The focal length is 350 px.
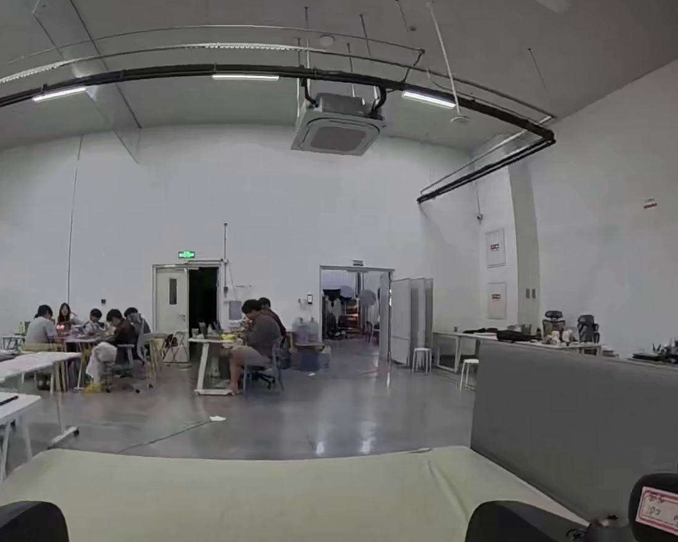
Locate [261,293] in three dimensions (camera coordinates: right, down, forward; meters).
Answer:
(-1.552, 0.440, 6.925)

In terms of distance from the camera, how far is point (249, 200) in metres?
7.05

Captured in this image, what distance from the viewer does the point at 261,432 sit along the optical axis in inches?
113.63

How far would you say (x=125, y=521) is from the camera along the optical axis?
0.68 metres

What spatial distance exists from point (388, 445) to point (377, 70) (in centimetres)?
546.8

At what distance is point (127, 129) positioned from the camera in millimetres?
5840

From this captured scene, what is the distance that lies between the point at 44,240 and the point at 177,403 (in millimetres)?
5539

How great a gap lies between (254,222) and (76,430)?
17.777 ft

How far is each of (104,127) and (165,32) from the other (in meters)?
3.51

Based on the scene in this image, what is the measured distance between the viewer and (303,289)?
23.450ft

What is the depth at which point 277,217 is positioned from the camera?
7.16 m

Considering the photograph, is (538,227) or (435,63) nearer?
(435,63)

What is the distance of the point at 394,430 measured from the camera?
10.192ft

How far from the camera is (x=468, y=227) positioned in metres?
8.25

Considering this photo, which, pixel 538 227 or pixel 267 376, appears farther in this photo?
pixel 538 227

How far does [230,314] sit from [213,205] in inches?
90.77

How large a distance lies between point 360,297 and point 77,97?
7312mm

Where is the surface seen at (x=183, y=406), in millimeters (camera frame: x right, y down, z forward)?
(-1729, 1521, 3447)

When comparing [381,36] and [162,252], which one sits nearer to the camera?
[381,36]

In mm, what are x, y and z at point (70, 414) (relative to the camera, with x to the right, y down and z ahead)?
(-2807, 1449, 2694)

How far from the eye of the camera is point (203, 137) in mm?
6940
